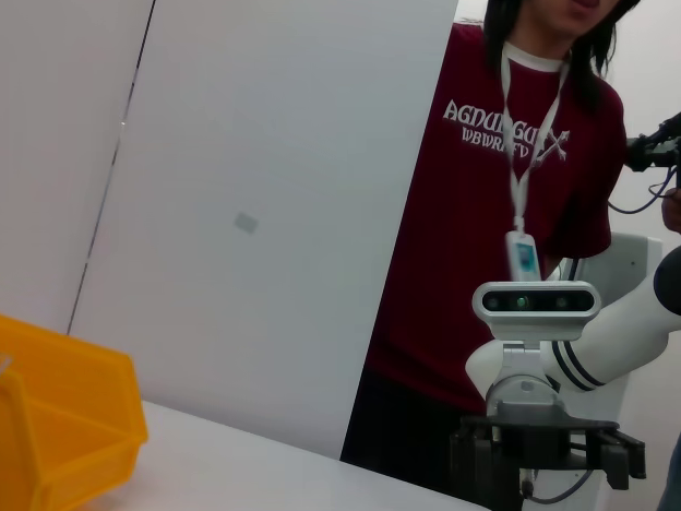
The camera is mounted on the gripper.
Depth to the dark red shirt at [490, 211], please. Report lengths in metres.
Around 0.957m
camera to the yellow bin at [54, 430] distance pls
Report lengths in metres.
Around 0.554m
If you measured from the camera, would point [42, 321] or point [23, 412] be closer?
Point [23, 412]
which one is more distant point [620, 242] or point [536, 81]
Point [620, 242]
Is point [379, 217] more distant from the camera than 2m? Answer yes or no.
No
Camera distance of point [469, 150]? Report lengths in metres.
Around 0.946m
